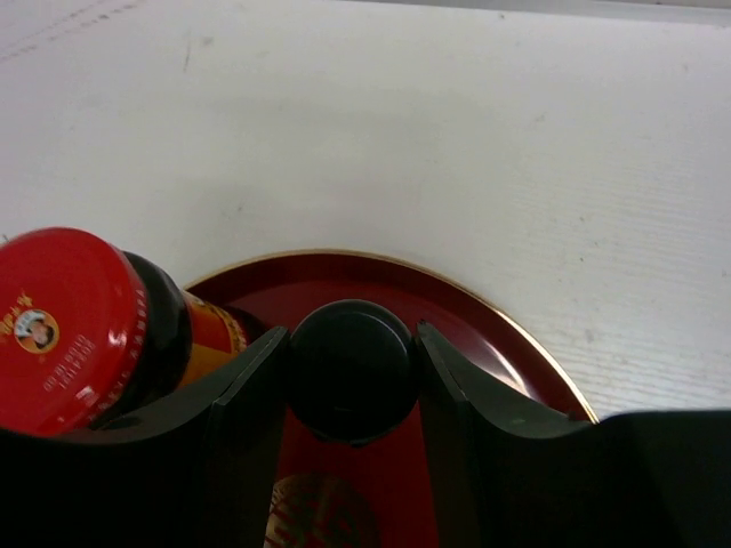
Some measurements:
Which one is closer to the lens, the surface at (487, 53) or the surface at (563, 359), in this image? Going with the surface at (563, 359).
Note to self: check how much farther the surface at (557, 129) is from the camera than the red-lidded jar seen at (69, 325). Report lengths in inches. Not visible? Then just say 'not visible'. The surface at (557, 129) sits 5.7 in further back.
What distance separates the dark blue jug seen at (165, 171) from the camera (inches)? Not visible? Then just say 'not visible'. not visible
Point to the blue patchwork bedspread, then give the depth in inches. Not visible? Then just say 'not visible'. not visible
Point to a red tray. Not visible? Then just say 'not visible'. (491, 325)
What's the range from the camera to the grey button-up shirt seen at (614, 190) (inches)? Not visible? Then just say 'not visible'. not visible
